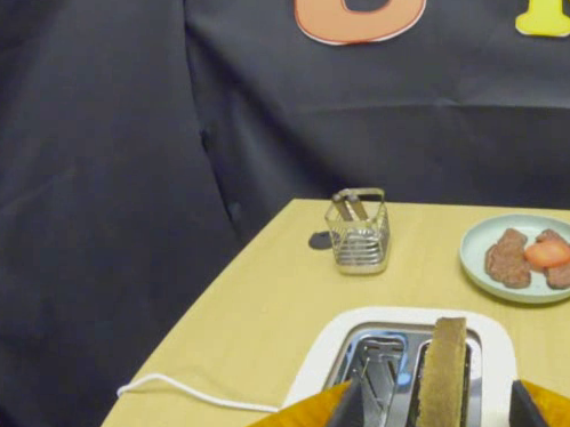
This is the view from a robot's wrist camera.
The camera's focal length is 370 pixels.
depth of the point at x=253, y=230:
0.970 meters
spatial distance the point at x=519, y=101 to the point at x=473, y=30:
0.185 meters
camera-to-point at x=473, y=30 distance:
0.542 meters
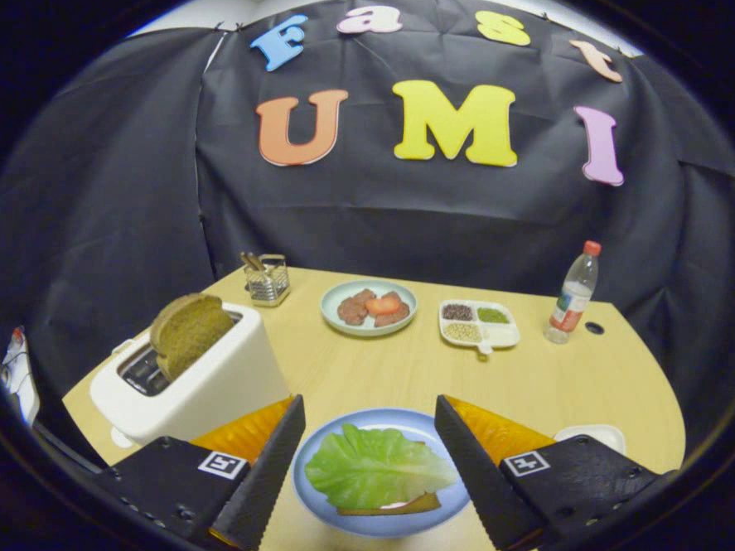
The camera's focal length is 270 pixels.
depth of the point at x=197, y=306:
0.210 meters
spatial distance the point at x=539, y=370 to the point at x=292, y=152:
0.896 meters
camera-to-point at x=234, y=190 distance:
0.787 meters
